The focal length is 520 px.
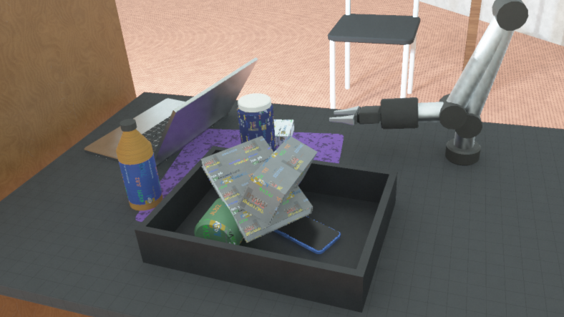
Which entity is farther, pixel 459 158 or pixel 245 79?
pixel 245 79

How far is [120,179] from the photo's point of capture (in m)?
1.18

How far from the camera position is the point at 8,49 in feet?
3.80

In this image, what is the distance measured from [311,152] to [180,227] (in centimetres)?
29.3

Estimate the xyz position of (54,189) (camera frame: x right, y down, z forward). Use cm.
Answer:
(-50.7, 6.9, 116.3)

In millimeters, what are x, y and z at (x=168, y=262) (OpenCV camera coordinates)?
(-198, 182, 910)

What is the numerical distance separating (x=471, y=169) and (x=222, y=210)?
0.57 m

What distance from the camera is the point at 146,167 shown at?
3.378 ft

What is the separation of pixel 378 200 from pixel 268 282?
31.3cm

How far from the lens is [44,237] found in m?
1.02

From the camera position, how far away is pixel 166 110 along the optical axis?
1456mm

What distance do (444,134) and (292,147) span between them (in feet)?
1.56

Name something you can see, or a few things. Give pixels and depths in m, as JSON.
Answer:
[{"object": "phone", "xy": [310, 234], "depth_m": 0.958}, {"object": "laptop", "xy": [181, 119], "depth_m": 1.126}, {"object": "book", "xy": [235, 179], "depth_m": 0.946}, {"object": "jar", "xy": [256, 119], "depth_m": 1.143}]

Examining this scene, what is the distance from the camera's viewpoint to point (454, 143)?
115.7cm

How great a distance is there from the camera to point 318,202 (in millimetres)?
1057

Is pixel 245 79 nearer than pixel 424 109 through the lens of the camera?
No

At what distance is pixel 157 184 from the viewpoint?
1072mm
